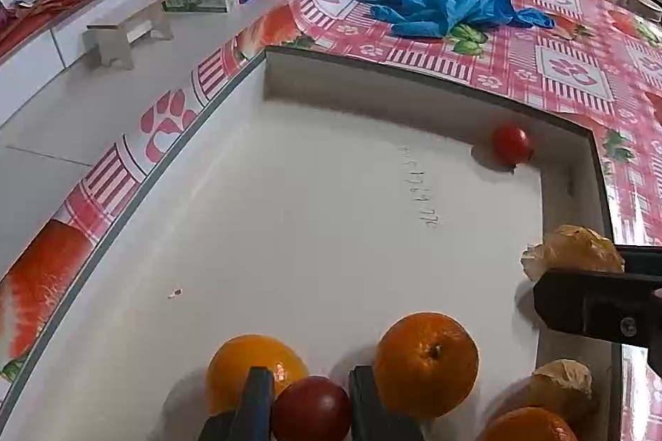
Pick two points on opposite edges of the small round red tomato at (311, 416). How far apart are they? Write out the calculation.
Physical span ≈ 2.1 cm
Edges: (281, 394), (343, 440)
Apparent span = √((343 − 281)² + (440 − 394)²) = 77 px
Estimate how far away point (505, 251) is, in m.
0.198
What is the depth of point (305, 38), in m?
0.316
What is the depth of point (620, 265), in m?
0.108
